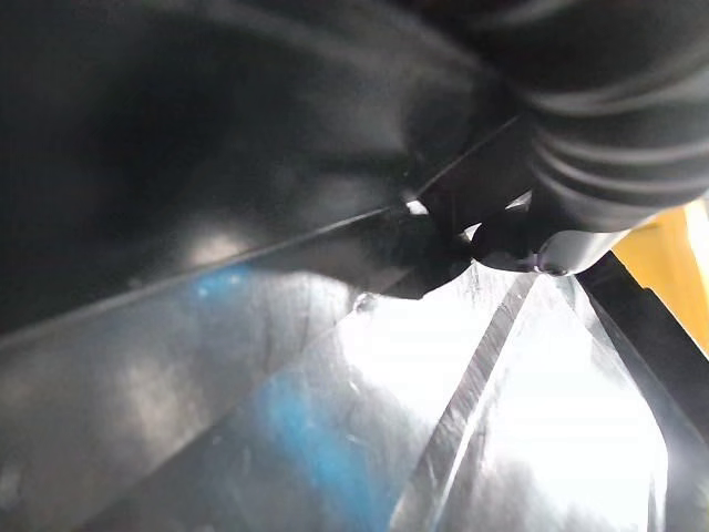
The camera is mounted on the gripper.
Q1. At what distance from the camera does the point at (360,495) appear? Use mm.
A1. Looks like 77 millimetres.

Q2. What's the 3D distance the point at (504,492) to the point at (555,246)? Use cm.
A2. About 7.2 centimetres.

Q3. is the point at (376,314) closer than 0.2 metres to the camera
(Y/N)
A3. Y.

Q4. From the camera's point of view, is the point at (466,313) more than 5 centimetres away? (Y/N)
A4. Y.

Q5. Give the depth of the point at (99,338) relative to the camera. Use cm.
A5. About 6.4 centimetres from the camera.

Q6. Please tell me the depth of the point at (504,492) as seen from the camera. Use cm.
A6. The camera is 9.7 centimetres from the point at (504,492).

